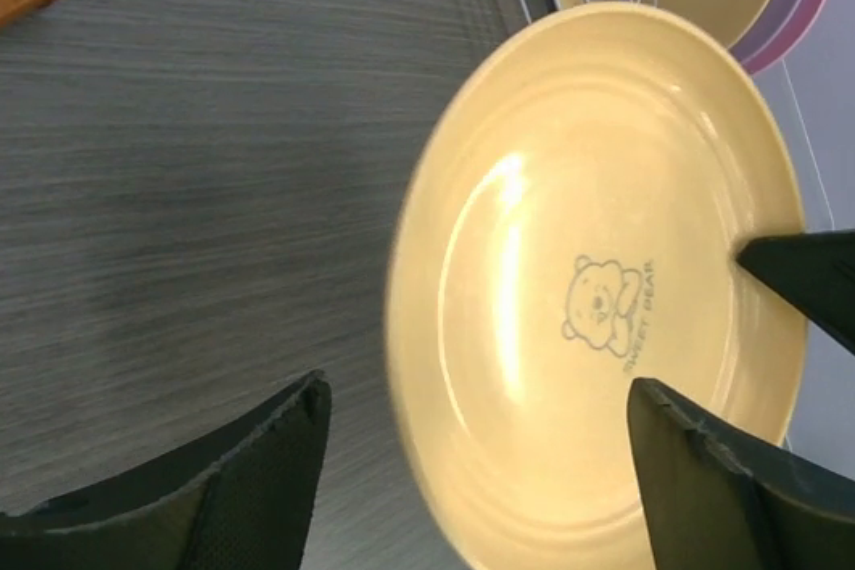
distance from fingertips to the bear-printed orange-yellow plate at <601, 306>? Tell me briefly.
Right now, the bear-printed orange-yellow plate at <601, 306> is 87 mm from the gripper tips.
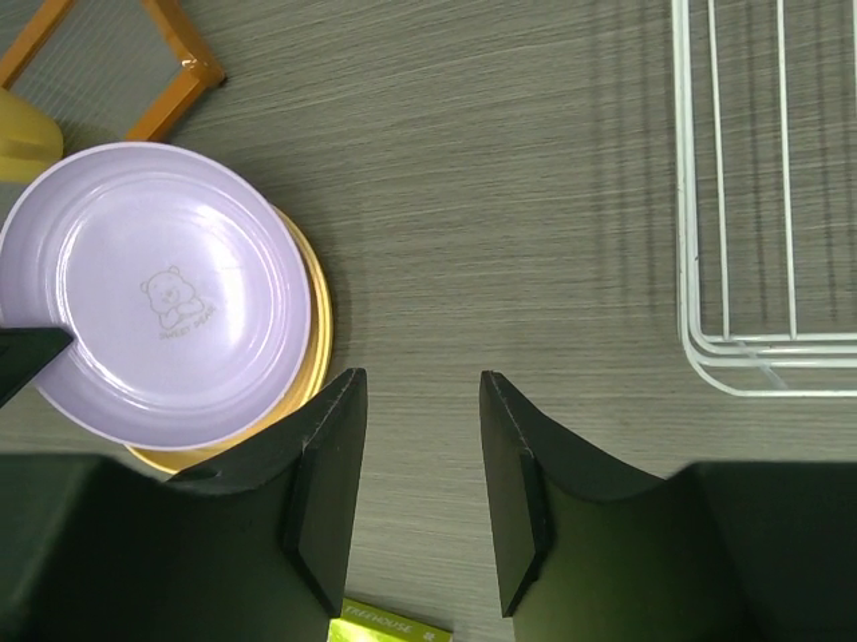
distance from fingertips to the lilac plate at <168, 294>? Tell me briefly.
Right now, the lilac plate at <168, 294> is 279 mm from the gripper tips.
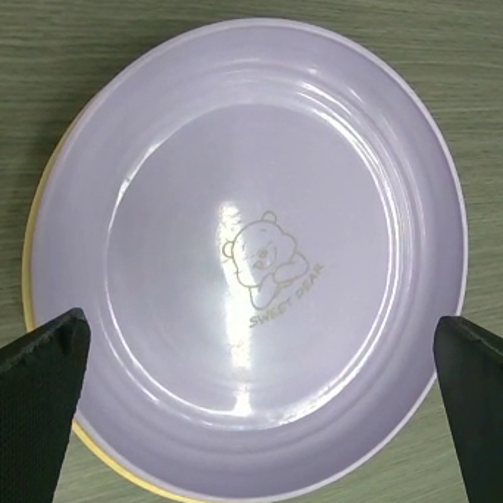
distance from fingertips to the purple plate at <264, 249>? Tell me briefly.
Right now, the purple plate at <264, 249> is 107 mm from the gripper tips.
